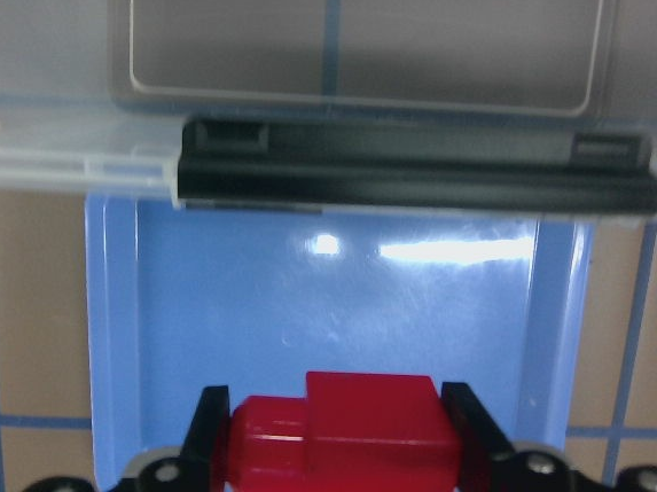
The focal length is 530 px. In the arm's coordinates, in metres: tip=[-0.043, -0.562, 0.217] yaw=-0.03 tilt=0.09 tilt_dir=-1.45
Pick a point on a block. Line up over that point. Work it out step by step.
Block: pixel (342, 434)
Going straight down, the gripper lands at: (334, 408)
Gap right in the image ≈ 0.000 m
Gap up in the image ≈ 0.009 m (measured parallel to the ground, though from here the point appears below the landing spot)
Image right, in the arm's axes = (cos(yaw), sin(yaw)) = (cos(-0.03), sin(-0.03)) = (1.000, -0.030)
Image up, in the arm's axes = (-sin(yaw), cos(yaw)) = (0.030, 1.000)
Move = gap right * image right + gap up * image up = 0.000 * (1.000, -0.030) + 0.009 * (0.030, 1.000) = (0.000, 0.009) m
Target = tip + move = (-0.043, -0.562) + (0.000, 0.009) = (-0.043, -0.553) m
Distance to move = sqrt(0.000^2 + 0.009^2) = 0.009 m
Already lined up (within 0.02 m)? 0.009 < 0.02, so yes
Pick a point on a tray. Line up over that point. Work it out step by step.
Tray: pixel (325, 297)
Going straight down, the gripper lands at: (334, 408)
Gap right in the image ≈ 0.012 m
Gap up in the image ≈ -0.042 m (measured parallel to the ground, though from here the point appears above the landing spot)
Image right, in the arm's axes = (cos(yaw), sin(yaw)) = (cos(-0.03), sin(-0.03)) = (1.000, -0.030)
Image up, in the arm's axes = (-sin(yaw), cos(yaw)) = (0.030, 1.000)
Move = gap right * image right + gap up * image up = 0.012 * (1.000, -0.030) + (-0.042) * (0.030, 1.000) = (0.011, -0.042) m
Target = tip + move = (-0.043, -0.562) + (0.011, -0.042) = (-0.032, -0.604) m
Distance to move = sqrt(0.011^2 + (-0.042)^2) = 0.043 m
Already lined up (within 0.02 m)? 0.043 >= 0.02, so no
